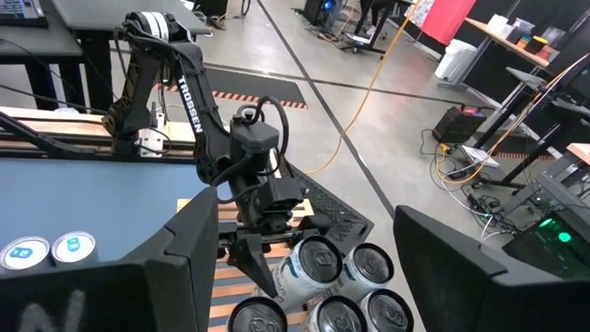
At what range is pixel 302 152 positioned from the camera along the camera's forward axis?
244.7cm

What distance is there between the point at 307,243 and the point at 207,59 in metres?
3.14

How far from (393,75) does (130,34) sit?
4617mm

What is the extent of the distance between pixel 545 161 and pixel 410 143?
1.87 metres

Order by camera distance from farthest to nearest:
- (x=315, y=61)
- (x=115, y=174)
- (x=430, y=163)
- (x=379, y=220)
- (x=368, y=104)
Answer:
(x=315, y=61)
(x=368, y=104)
(x=430, y=163)
(x=379, y=220)
(x=115, y=174)

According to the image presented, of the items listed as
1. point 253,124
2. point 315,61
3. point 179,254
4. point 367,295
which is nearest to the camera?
point 179,254

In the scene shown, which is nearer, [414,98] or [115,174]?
[115,174]

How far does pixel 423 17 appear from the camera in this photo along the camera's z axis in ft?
18.11

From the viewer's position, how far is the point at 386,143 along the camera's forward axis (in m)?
3.02

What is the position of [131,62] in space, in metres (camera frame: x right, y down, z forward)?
(-0.322, -0.204, 0.571)

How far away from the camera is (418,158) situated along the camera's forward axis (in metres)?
3.00

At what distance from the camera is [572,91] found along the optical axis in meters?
2.45

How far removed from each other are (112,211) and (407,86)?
4.53m

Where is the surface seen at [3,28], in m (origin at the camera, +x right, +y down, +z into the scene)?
(-0.844, -0.400, 0.850)

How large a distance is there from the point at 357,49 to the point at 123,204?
15.785 feet

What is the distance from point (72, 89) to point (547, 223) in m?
3.10

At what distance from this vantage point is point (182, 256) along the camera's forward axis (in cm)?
6.4

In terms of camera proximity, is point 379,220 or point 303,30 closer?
point 379,220

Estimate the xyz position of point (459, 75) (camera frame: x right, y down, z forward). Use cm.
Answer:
(281.6, -163.1, 519.5)

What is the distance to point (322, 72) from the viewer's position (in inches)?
149.65

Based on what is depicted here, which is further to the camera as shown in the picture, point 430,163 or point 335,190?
point 430,163

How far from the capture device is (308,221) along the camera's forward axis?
0.45 metres

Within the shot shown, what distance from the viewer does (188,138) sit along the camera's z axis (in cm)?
88.7
